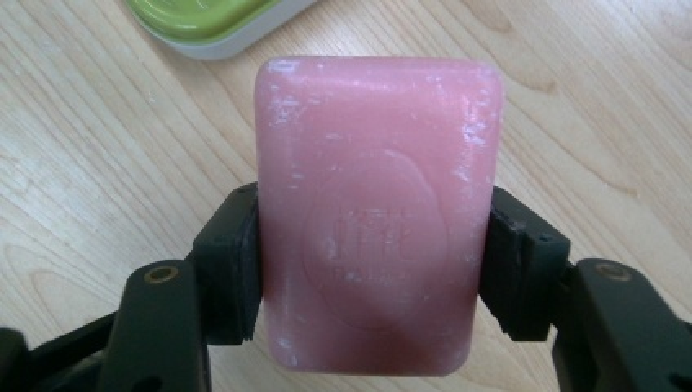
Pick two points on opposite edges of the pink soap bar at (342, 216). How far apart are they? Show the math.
True span: about 4.9 cm
Edges: (260, 216), (488, 216)
Apparent span = 488 - 260 = 228 px
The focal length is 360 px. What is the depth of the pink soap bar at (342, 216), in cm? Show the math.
Distance = focal length * true span / apparent span = 360 * 4.9 / 228 = 7.7 cm
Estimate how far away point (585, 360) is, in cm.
6.4
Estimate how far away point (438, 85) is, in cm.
6.7
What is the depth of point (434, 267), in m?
0.08
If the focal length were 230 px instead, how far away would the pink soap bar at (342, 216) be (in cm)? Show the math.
Distance = focal length * true span / apparent span = 230 * 4.9 / 228 = 4.9 cm
